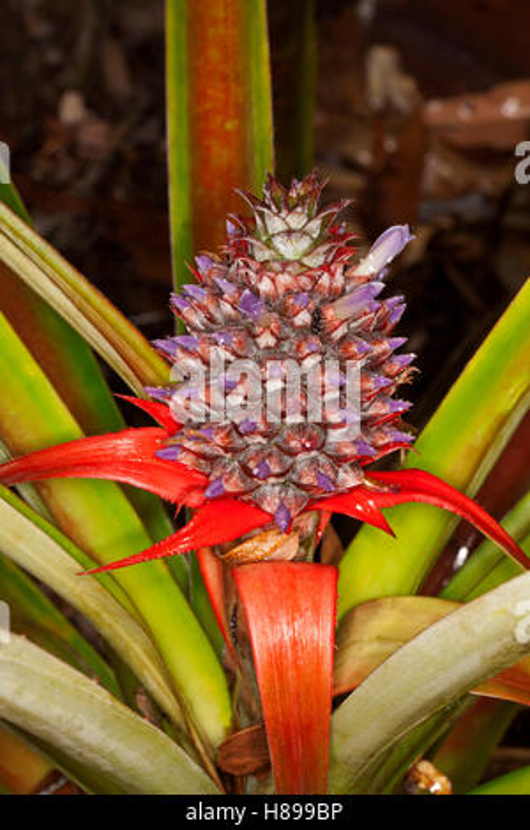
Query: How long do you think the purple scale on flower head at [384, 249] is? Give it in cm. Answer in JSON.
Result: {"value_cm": 1.9}
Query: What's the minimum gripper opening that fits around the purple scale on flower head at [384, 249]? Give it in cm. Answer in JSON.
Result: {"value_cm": 0.7}
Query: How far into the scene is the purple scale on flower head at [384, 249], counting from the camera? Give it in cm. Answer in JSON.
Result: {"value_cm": 38.0}
